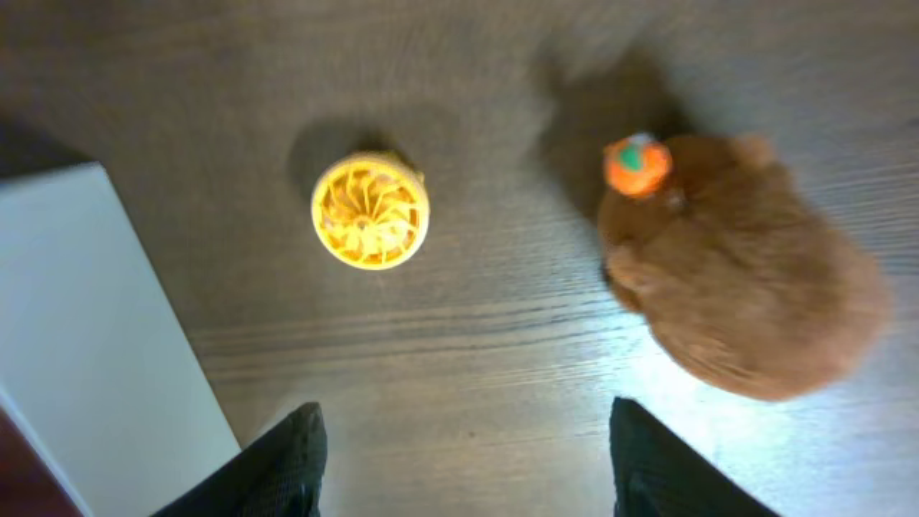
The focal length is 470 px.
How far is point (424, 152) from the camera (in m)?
0.219
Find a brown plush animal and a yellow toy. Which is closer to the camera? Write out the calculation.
Brown plush animal: pixel (754, 286), depth ≈ 15.6 cm
Yellow toy: pixel (371, 207), depth ≈ 19.9 cm
Comparison: 15.6 < 19.9
Closer to the camera: brown plush animal
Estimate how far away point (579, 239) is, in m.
0.236
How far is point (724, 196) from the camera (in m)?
0.166
